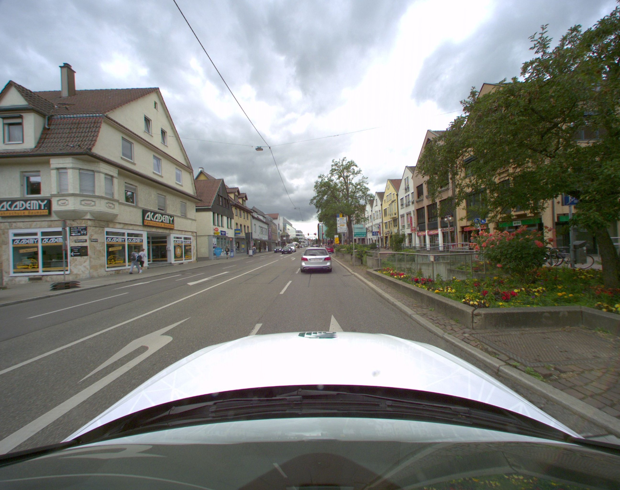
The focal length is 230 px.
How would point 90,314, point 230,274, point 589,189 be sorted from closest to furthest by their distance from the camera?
1. point 589,189
2. point 90,314
3. point 230,274

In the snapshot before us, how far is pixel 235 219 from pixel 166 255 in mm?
15895

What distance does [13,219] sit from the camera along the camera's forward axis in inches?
540

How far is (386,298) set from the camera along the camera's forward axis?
6.40 m

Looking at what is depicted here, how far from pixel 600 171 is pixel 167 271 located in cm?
2038

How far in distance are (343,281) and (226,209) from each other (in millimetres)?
30461

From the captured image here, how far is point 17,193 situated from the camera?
1371 cm

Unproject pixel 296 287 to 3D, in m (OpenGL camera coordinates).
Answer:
(-0.68, -1.63, -8.79)

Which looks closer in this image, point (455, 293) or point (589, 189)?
point (589, 189)

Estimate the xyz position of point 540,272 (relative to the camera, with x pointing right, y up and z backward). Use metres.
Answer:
(7.14, -0.89, -7.33)

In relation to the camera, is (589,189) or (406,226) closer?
(589,189)

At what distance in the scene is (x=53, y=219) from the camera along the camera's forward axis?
45.0 feet

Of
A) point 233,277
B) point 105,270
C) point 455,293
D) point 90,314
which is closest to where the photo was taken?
point 455,293

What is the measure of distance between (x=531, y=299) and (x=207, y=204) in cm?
3237

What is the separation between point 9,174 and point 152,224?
24.6 feet

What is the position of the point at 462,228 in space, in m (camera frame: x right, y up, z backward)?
(17.48, 1.71, -27.44)

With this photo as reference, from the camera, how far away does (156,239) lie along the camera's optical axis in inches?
1013

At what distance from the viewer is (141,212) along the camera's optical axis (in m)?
17.9

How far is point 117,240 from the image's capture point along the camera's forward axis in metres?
15.7

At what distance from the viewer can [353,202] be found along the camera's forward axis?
40.6 m

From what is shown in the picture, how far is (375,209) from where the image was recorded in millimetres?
65431

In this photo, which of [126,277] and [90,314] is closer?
[90,314]

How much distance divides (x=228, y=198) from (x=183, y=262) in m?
15.8
